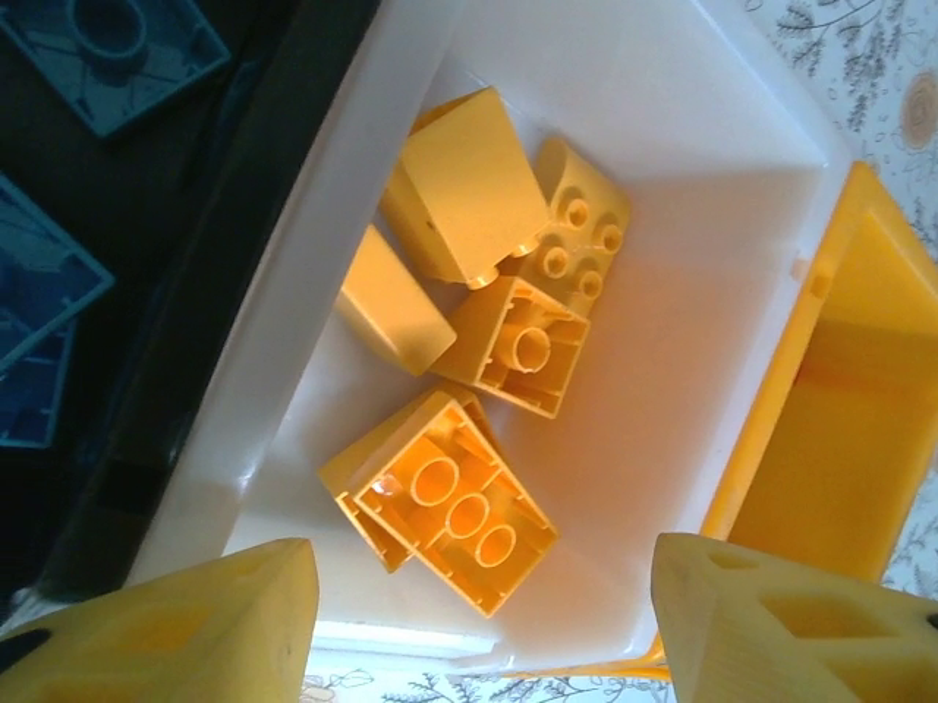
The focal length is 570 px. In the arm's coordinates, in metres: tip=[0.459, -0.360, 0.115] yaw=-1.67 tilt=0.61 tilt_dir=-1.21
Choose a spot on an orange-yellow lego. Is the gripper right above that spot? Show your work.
Orange-yellow lego: at (428, 476)
Spot straight below the gripper: (324, 422)
Error right in the image ~ 0.014 m
Error up in the image ~ -0.007 m
Image right, in the arm's axes = (cos(yaw), sin(yaw)) = (cos(-1.67), sin(-1.67)) = (-0.099, -0.995)
Image up, in the arm's axes = (-sin(yaw), cos(yaw)) = (0.995, -0.099)
Move = error right * image right + error up * image up = 0.014 * (-0.099, -0.995) + (-0.007) * (0.995, -0.099) = (-0.008, -0.013) m
New position = tip + move = (0.459, -0.360) + (-0.008, -0.013) = (0.451, -0.373) m
Distance to move = sqrt((-0.008)**2 + (-0.013)**2) = 0.015 m
Lined up (within 0.02 m)? 0.015 < 0.02, so yes
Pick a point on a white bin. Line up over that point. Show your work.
White bin: at (669, 91)
Spot straight below the gripper: (324, 422)
Error right in the image ~ 0.074 m
Error up in the image ~ 0.087 m
Image right, in the arm's axes = (cos(yaw), sin(yaw)) = (cos(-1.67), sin(-1.67)) = (-0.099, -0.995)
Image up, in the arm's axes = (-sin(yaw), cos(yaw)) = (0.995, -0.099)
Move = error right * image right + error up * image up = 0.074 * (-0.099, -0.995) + 0.087 * (0.995, -0.099) = (0.079, -0.082) m
New position = tip + move = (0.459, -0.360) + (0.079, -0.082) = (0.538, -0.442) m
Distance to move = sqrt(0.079**2 + (-0.082)**2) = 0.114 m
Already lined up (within 0.02 m)? 0.114 >= 0.02, so no
